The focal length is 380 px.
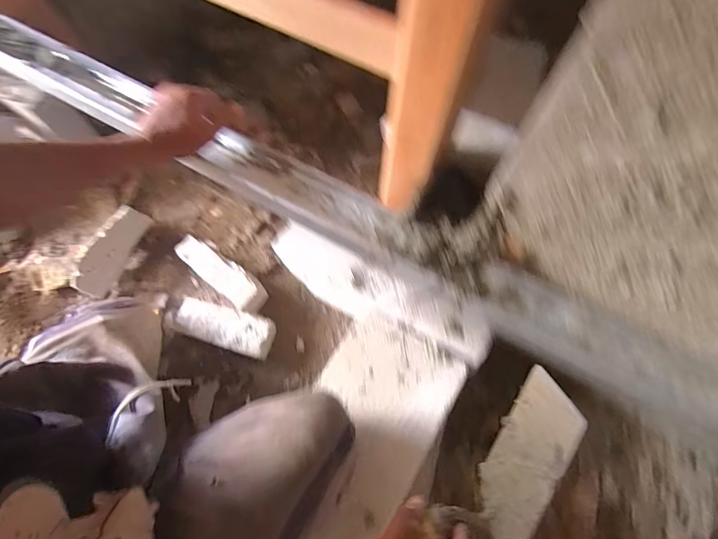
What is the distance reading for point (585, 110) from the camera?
27.6 cm

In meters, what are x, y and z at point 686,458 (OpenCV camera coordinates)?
(0.561, 0.324, 0.652)

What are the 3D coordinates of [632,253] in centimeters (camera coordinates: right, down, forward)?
(26.0, -1.6, 36.2)

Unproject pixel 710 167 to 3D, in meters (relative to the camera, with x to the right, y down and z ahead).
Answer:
(0.236, -0.069, 0.256)

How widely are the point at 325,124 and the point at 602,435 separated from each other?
91.7cm

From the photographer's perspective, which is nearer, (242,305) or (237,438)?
(237,438)

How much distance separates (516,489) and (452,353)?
29.7 cm

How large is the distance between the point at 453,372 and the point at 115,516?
1.472 feet

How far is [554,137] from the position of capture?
30.7 cm

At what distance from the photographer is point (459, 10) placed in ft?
0.813

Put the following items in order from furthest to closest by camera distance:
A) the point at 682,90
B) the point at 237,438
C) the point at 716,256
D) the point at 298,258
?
1. the point at 298,258
2. the point at 237,438
3. the point at 716,256
4. the point at 682,90

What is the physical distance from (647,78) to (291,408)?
18.38 inches

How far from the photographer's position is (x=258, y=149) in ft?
1.764

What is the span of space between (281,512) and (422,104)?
1.437 feet

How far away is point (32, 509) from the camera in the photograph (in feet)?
0.852

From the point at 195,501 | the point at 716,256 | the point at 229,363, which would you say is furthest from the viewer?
the point at 229,363

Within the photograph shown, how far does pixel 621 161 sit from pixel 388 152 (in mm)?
212

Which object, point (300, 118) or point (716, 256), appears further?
point (300, 118)

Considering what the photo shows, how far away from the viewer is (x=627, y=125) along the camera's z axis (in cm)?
26.7

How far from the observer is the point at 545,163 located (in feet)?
1.089

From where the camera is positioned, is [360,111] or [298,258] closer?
[298,258]

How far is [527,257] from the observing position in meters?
0.450

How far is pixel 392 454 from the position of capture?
0.577m
